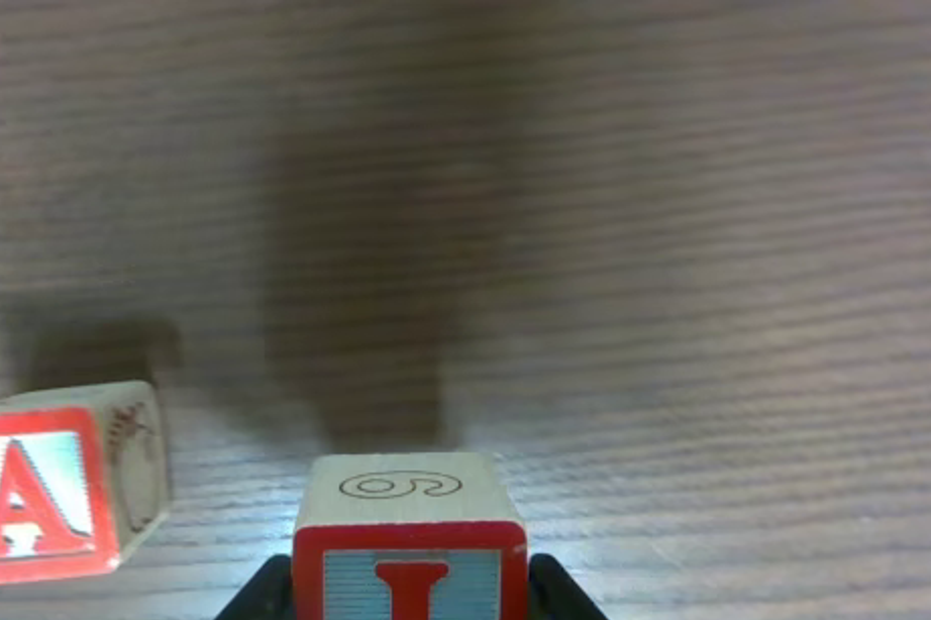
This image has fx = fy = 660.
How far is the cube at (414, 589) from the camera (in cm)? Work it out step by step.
True size ≈ 2.9 cm
Endpoints: (293, 589), (526, 589)
Apparent size = 526 - 293 = 233 px
Distance = focal length · true size / apparent size = 660 · 2.9 / 233 = 8.2 cm
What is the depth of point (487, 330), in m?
0.142
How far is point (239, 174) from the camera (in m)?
0.136
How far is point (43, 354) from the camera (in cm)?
13.9
